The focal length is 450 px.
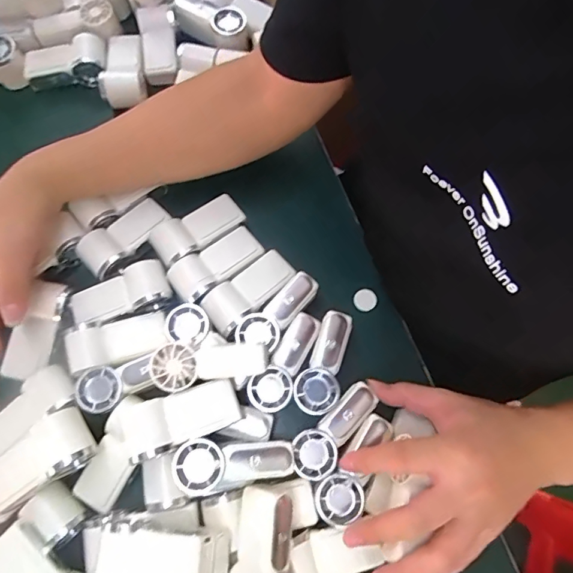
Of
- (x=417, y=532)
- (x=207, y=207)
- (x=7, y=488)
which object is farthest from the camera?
(x=207, y=207)

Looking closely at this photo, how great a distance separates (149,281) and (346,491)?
0.839ft

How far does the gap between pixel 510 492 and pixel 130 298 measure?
353 millimetres

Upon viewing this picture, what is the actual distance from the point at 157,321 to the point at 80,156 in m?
0.16

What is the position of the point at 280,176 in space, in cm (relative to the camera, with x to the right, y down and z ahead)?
(-0.7, -12.8, 51.6)

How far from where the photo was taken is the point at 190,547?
1.026ft

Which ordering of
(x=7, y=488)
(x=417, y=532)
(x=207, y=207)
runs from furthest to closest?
1. (x=207, y=207)
2. (x=7, y=488)
3. (x=417, y=532)

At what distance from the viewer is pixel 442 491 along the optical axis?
32.5 cm

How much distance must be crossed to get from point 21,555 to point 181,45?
1.640 feet

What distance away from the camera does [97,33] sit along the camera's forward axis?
0.50 metres

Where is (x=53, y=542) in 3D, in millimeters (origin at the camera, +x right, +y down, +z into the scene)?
(-185, 203, 353)

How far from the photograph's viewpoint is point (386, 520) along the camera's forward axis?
1.066 feet

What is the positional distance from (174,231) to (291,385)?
0.19 metres

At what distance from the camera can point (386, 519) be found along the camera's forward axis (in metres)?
0.33

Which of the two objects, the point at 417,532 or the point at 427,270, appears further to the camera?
the point at 427,270

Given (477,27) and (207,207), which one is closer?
(477,27)

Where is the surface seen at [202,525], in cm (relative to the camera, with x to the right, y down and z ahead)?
(-6.9, 19.6, 36.5)

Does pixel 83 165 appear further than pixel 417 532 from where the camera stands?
Yes

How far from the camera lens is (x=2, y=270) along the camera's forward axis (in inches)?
14.69

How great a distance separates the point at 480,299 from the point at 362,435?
0.509 feet

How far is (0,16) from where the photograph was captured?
1.571 feet

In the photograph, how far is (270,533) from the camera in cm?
33.4

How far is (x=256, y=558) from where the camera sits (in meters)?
0.33
